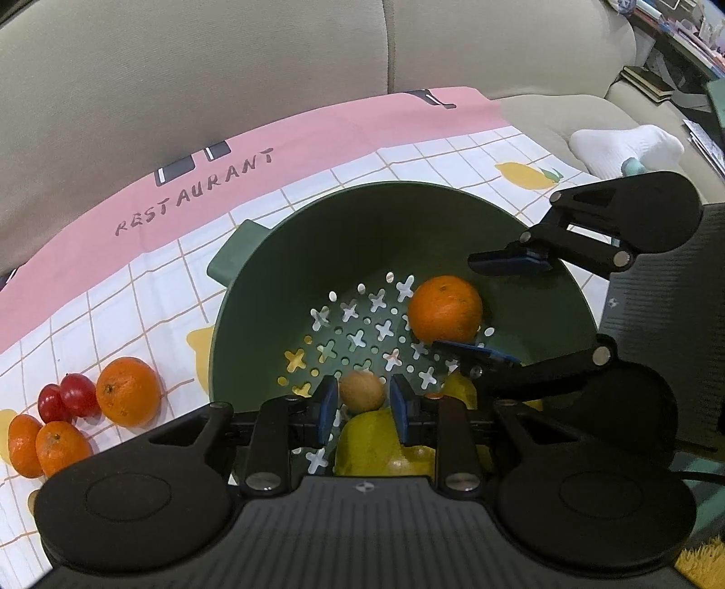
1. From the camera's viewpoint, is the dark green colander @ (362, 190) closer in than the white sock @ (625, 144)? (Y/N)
Y.
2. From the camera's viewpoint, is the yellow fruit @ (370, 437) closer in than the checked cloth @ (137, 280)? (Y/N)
Y.
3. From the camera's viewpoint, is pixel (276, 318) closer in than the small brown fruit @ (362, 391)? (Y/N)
N.
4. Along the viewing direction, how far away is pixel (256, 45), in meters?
0.268
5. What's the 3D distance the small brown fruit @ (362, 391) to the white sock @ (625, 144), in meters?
0.487
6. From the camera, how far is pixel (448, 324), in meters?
0.195
